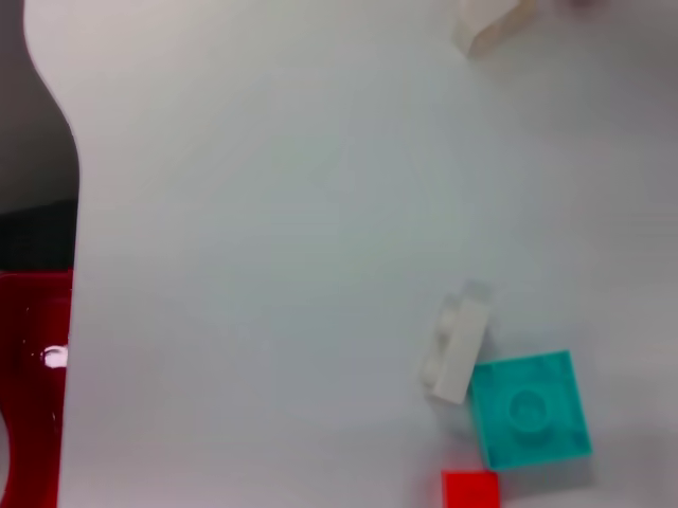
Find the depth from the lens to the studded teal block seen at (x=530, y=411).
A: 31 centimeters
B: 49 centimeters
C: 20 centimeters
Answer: C
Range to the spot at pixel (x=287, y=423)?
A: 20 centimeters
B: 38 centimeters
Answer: A
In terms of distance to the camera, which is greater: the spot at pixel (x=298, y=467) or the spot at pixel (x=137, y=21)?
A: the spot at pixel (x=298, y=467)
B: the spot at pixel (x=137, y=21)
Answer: B
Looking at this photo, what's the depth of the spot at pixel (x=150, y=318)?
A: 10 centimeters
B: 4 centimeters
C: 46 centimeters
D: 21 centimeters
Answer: D
